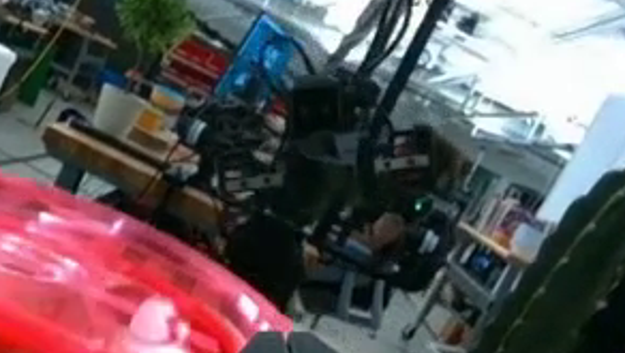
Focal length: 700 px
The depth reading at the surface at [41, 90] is 514.1 cm.
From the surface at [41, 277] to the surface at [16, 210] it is 5.7 cm.
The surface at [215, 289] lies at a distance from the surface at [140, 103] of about 181.9 cm.
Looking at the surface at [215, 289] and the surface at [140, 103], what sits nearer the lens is the surface at [215, 289].
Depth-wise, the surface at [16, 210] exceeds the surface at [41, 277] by 4.4 cm.
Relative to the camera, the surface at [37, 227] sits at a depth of 28.8 cm.
